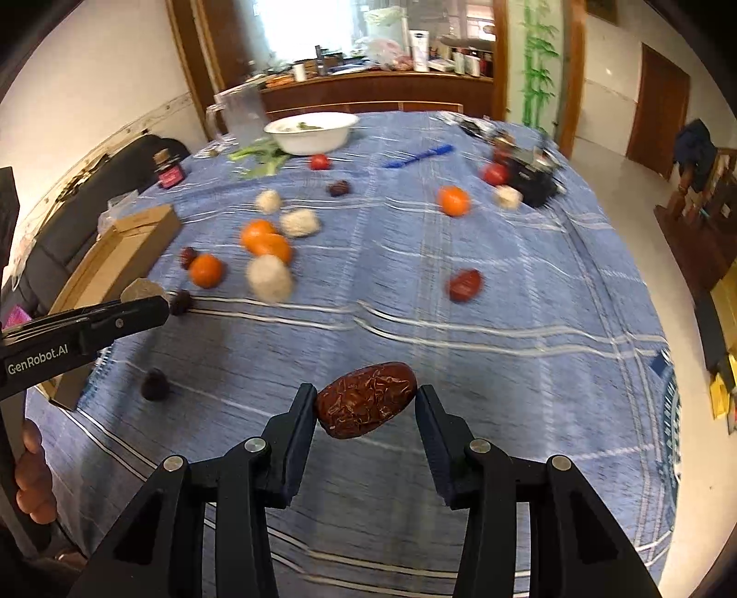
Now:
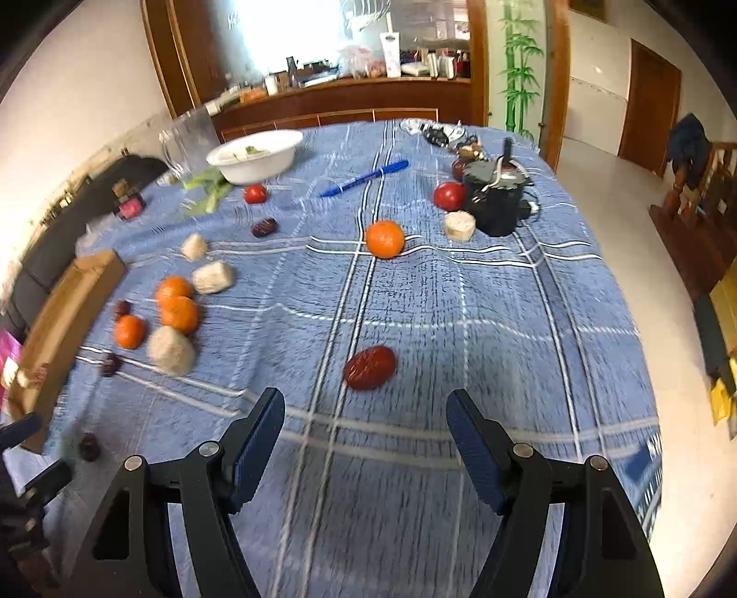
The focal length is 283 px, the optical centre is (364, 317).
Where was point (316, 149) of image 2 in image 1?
[363, 131]
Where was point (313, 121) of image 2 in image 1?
[342, 108]
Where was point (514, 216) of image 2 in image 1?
[545, 193]
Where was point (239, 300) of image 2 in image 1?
[328, 242]
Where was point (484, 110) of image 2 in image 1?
[503, 107]
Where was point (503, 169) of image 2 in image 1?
[538, 156]
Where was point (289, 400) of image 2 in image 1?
[397, 311]
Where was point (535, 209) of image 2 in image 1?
[560, 190]
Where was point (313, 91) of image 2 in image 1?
[342, 80]
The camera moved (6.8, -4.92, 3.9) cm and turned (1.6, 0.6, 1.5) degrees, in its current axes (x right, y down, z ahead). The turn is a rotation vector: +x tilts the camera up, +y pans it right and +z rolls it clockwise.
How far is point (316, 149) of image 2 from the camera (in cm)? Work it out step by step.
Same point in image 1: (363, 131)
Lens distortion: too large to triangulate
Depth ≈ 41.7 cm
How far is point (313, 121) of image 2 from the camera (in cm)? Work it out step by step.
Same point in image 1: (342, 108)
Lens distortion: too large to triangulate
Depth ≈ 80.1 cm
